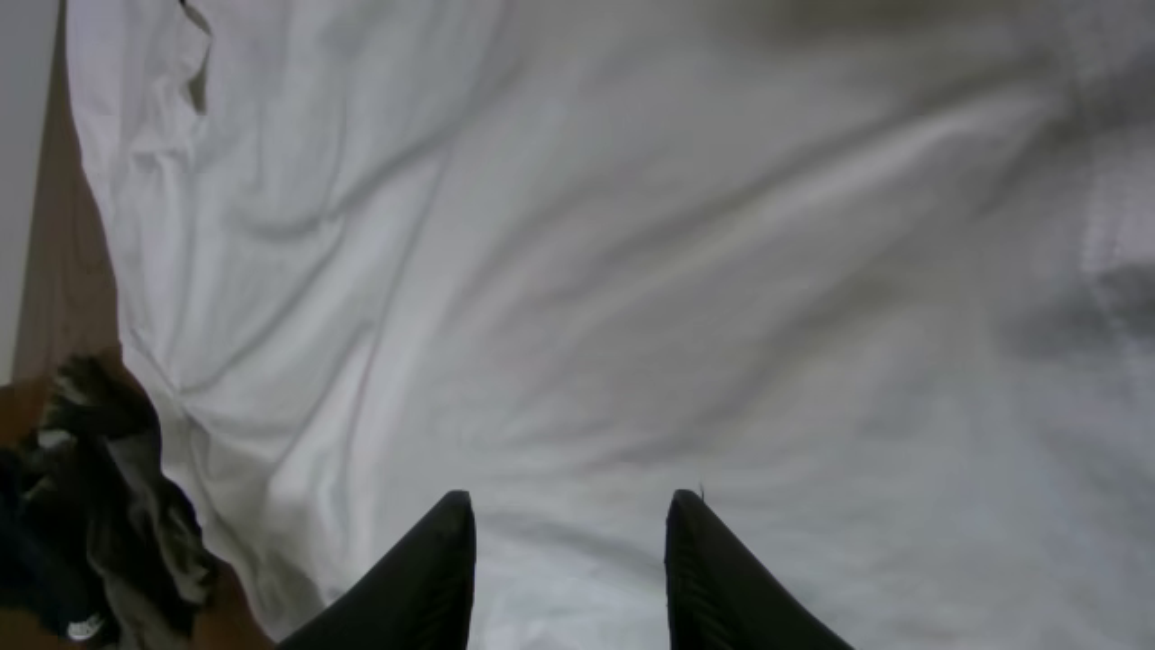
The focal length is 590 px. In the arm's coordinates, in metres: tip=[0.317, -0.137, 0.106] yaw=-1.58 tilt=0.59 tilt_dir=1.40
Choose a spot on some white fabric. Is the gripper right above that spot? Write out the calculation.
White fabric: pixel (571, 255)
Where the gripper would land: (775, 332)
Gap right in the picture: about -0.079 m
Gap up in the picture: about 0.014 m
Picture right, in the arm's axes = (cos(yaw), sin(yaw)) = (cos(-1.58), sin(-1.58)) = (-0.009, -1.000)
Picture up, in the arm's axes = (-sin(yaw), cos(yaw)) = (1.000, -0.009)
Move = gap right * picture right + gap up * picture up = -0.079 * (-0.009, -1.000) + 0.014 * (1.000, -0.009) = (0.015, 0.079) m
Target = tip + move = (0.317, -0.137) + (0.015, 0.079) = (0.332, -0.058) m
Distance to move = sqrt(0.015^2 + 0.079^2) = 0.080 m
Lined up (within 0.02 m)? 0.080 >= 0.02, so no
